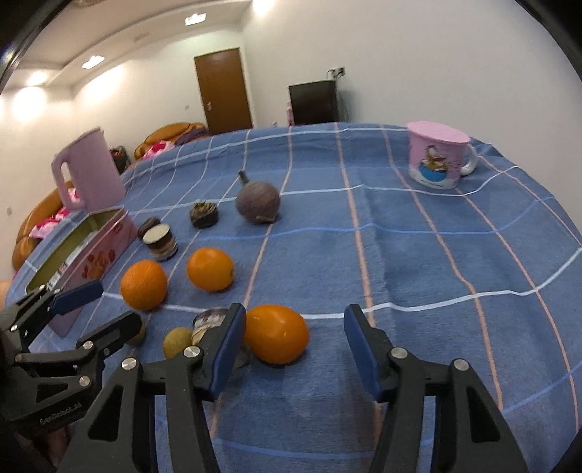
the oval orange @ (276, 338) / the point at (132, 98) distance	188.2 in
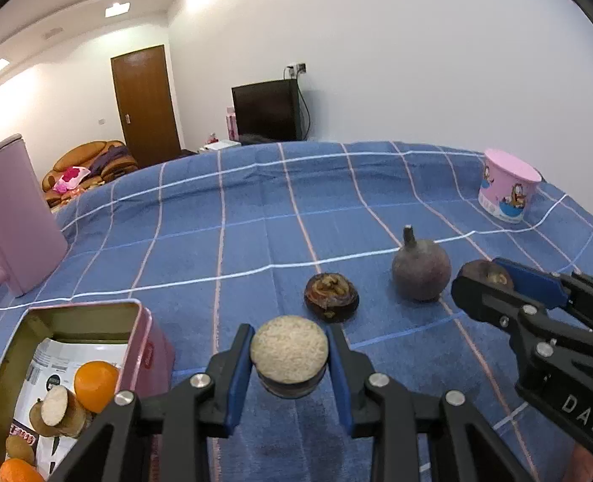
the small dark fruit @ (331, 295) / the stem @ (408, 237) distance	2.8 in
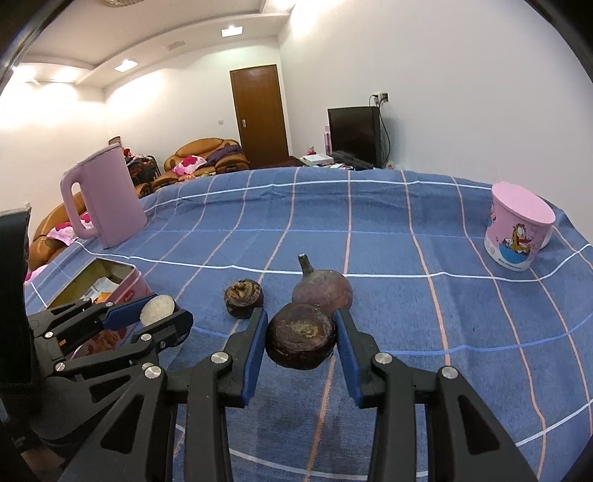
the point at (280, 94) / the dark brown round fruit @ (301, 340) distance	183.4 in
